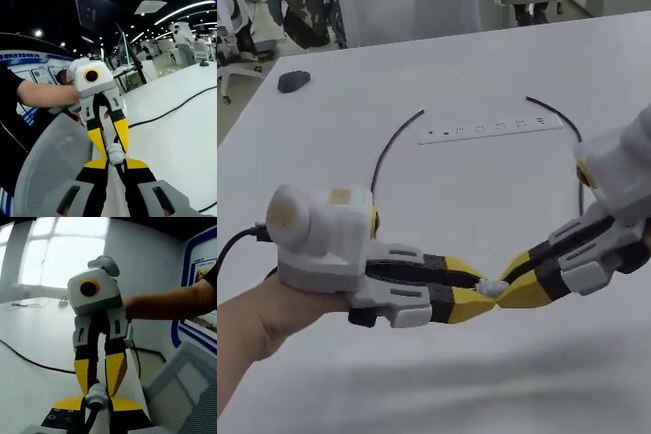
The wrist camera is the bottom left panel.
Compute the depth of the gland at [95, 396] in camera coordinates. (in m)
About 0.105 meters.
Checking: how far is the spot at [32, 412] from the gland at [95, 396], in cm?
About 15.4 centimeters.
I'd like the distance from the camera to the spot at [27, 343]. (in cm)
About 38.9 centimeters.
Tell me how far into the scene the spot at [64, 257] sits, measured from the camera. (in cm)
About 219.9 centimeters.
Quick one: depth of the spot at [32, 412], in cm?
About 15.7 centimeters.
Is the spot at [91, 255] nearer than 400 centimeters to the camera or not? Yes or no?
Yes.
